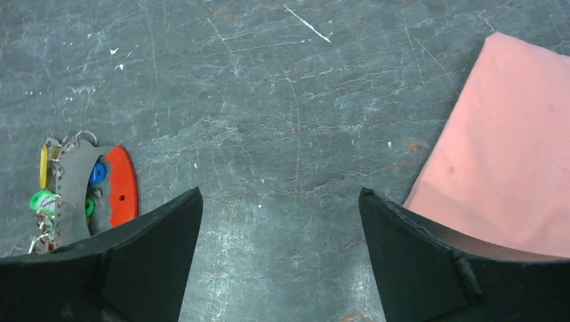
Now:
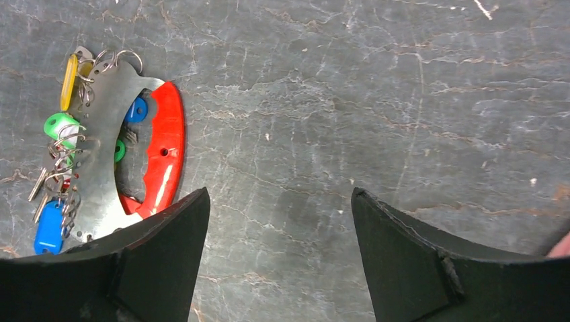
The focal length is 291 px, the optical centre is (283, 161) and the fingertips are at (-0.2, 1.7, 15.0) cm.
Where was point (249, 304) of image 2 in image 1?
[208, 299]
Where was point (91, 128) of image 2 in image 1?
[64, 195]
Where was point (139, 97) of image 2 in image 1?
[97, 163]
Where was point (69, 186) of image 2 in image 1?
[54, 245]
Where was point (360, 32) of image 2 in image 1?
[244, 74]
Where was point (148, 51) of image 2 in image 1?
[99, 128]
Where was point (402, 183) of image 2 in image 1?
[299, 172]
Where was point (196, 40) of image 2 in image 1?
[132, 111]
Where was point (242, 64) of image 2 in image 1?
[167, 118]
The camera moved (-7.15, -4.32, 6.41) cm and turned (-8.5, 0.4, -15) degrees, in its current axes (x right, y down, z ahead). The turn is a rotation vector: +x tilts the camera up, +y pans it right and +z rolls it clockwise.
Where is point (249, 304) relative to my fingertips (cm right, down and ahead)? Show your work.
Match in image 1: (208, 299)
Lens distortion: small
Corrected for the turn = (208, 299) rotated by (8.5, -0.4, 15) degrees = (184, 227)
Disparity in y = 227 - 304 = -77 px
Pixels from centre = 227 - 161 = 66 px
Depth = (focal length · move down - pixels from centre · move ahead) / disparity = (291 · (-4.32) - 66 · 6.41) / (-77) = (-1257.12 - 423.06) / (-77) = -1680.18 / (-77) = 21.8 cm
Right of the camera = (x - centre x) · depth / focal length = (249 - 283) · 21.8 / 291 = -2.5 cm
Down from the camera = (y - centre y) · depth / focal length = (304 - 161) · 21.8 / 291 = 10.7 cm
From the fingertips = (right, down, depth) - fingertips = (-2.5, 10.7, 21.8) - (-0.2, 1.7, 15.0) = (-2.3, 9.0, 6.8) cm
Between the fingers? no
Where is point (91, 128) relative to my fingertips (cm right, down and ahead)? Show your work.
Match in image 1: (64, 195)
Lens distortion: small
Corrected for the turn = (64, 195) rotated by (8.5, -0.4, 15) degrees = (63, 93)
Disparity in y = 93 - 128 = -35 px
Pixels from centre = 93 - 161 = -68 px
Depth = (focal length · move down - pixels from centre · move ahead) / disparity = (291 · (-4.32) - (-68) · 6.41) / (-35) = (-1257.12 - (-435.88)) / (-35) = -821.24 / (-35) = 23.5 cm
Right of the camera ≈ -15.7 cm
Down from the camera ≈ -2.7 cm
From the fingertips = (right, down, depth) - fingertips = (-15.7, -2.7, 23.5) - (-0.2, 1.7, 15.0) = (-15.5, -4.4, 8.5) cm
Between the fingers? no
